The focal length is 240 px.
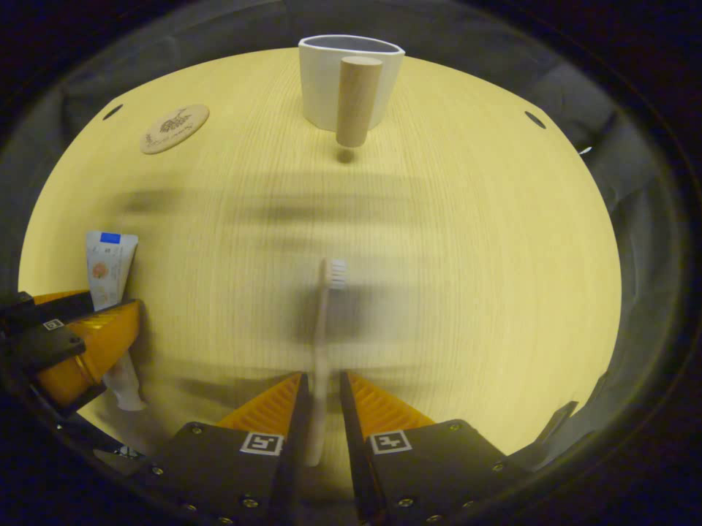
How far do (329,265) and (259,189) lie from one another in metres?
0.09

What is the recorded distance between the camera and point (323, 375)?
0.14 m

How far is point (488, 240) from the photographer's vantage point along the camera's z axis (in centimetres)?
17.8

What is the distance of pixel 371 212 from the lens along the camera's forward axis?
0.556ft

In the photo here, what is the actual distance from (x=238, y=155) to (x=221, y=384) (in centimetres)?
21.2

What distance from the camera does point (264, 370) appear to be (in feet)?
0.45

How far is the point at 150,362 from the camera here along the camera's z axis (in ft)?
0.40

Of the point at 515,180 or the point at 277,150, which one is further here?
the point at 515,180

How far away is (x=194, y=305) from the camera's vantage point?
139 millimetres

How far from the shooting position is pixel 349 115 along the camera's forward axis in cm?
12.3

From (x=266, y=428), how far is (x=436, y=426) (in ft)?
0.23

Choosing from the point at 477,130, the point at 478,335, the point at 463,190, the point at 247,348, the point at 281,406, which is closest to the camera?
the point at 281,406

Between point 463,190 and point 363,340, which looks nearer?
point 363,340

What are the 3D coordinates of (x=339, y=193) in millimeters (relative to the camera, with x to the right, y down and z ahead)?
(-8, -60, 170)

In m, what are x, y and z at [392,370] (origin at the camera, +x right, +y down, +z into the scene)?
(0.031, 0.084, 0.147)

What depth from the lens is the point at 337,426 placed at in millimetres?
132

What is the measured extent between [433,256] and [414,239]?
0.02m

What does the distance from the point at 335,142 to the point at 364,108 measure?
0.07 metres

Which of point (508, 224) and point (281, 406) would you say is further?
point (508, 224)

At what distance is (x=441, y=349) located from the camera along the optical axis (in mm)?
153

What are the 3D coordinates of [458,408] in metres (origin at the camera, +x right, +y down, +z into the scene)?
(0.094, 0.135, 0.144)

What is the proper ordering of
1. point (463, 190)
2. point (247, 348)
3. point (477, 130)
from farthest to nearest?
point (477, 130) → point (463, 190) → point (247, 348)

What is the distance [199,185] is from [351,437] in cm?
22.3
